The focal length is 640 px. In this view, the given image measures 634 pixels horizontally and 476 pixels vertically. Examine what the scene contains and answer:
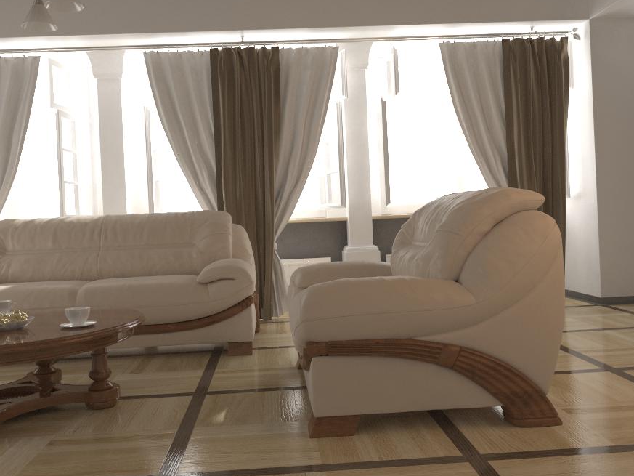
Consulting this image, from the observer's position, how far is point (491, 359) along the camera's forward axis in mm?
2385

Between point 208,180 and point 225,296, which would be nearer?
point 225,296

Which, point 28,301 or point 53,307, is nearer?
point 53,307

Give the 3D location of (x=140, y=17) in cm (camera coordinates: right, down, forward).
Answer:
(-137, -171, 494)

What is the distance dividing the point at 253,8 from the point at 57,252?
2.37 metres

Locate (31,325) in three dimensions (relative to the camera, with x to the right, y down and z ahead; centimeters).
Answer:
(-124, 38, 279)

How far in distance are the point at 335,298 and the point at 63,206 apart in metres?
3.63

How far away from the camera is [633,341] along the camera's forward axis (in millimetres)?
3834

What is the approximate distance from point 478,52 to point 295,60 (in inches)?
59.7

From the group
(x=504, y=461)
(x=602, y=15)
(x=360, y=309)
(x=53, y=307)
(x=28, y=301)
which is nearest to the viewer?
(x=504, y=461)

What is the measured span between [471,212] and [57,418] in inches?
76.1

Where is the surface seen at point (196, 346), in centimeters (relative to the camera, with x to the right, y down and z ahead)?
(-79, 71, 423)

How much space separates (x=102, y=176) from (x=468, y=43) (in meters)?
3.27

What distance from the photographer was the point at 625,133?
5236 millimetres

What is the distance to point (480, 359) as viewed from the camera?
7.81ft

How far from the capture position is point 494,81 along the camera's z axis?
533 centimetres

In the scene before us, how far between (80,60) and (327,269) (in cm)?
362

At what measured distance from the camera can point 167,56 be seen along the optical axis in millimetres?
5115

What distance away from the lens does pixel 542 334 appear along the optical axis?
242 centimetres

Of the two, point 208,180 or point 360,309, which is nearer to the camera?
point 360,309

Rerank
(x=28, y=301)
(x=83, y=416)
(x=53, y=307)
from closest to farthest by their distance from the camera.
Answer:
1. (x=83, y=416)
2. (x=53, y=307)
3. (x=28, y=301)

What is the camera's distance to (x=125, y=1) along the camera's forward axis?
4.92 meters

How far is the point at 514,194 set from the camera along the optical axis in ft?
8.41
